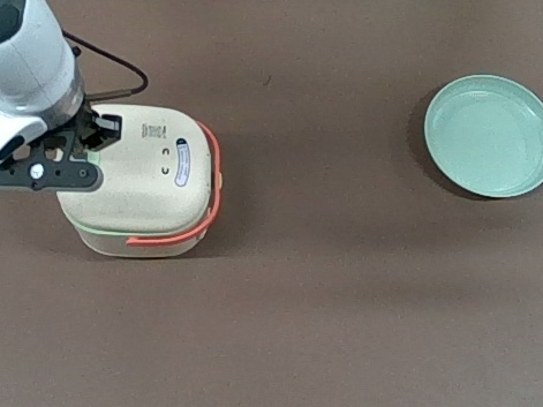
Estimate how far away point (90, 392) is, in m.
1.04
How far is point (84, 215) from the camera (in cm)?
92.6
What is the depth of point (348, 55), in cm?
121.0
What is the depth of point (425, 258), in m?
1.09
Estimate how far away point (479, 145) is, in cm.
113.8
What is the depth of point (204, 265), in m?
1.09
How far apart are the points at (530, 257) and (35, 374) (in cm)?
72.0
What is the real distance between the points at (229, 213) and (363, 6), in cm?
41.9
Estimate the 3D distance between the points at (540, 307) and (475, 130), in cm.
27.3
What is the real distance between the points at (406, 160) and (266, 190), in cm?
21.6
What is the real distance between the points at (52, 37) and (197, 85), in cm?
60.7
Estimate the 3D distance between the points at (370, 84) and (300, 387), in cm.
48.0
